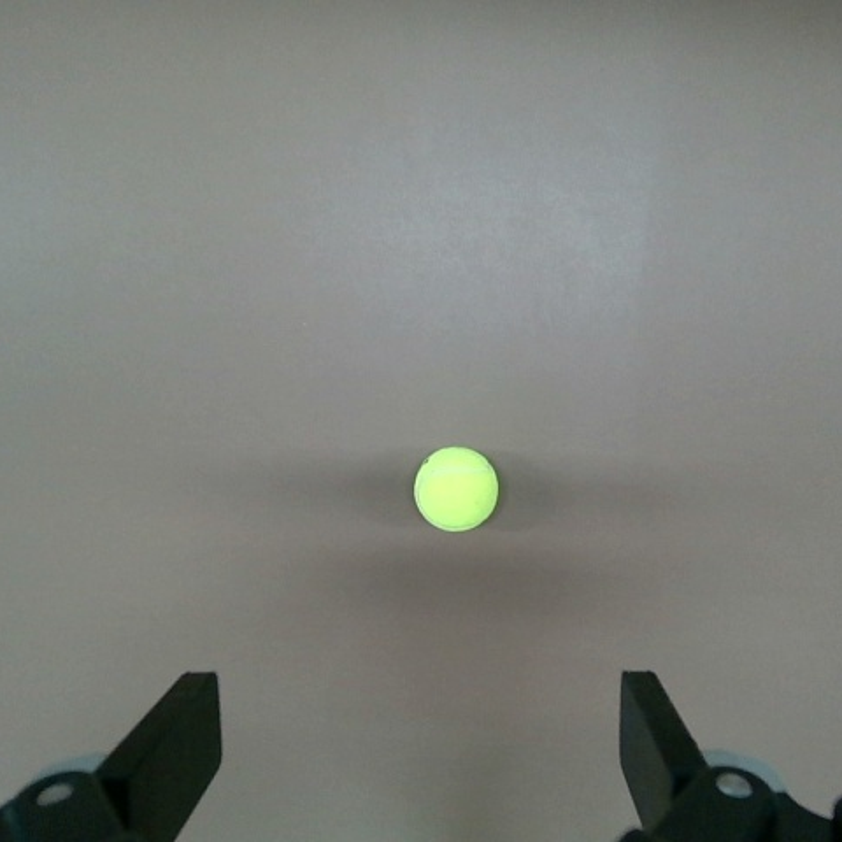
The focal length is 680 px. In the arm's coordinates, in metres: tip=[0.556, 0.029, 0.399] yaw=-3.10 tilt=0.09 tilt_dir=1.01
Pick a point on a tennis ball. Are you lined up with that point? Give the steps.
Tennis ball: pixel (456, 483)
Going straight down, the gripper lands at: (477, 425)
Gap right in the image ~ -0.011 m
Gap up in the image ~ -0.022 m
Image right, in the arm's axes = (cos(yaw), sin(yaw)) = (cos(-3.10), sin(-3.10)) = (-0.999, -0.042)
Image up, in the arm's axes = (-sin(yaw), cos(yaw)) = (0.042, -0.999)
Move = gap right * image right + gap up * image up = -0.011 * (-0.999, -0.042) + (-0.022) * (0.042, -0.999) = (0.010, 0.022) m
Goal = tip + move = (0.556, 0.029) + (0.010, 0.022) = (0.566, 0.051) m
Length of the move = sqrt(0.010**2 + 0.022**2) = 0.024 m
Lined up (within 0.02 m)? 0.024 >= 0.02, so no
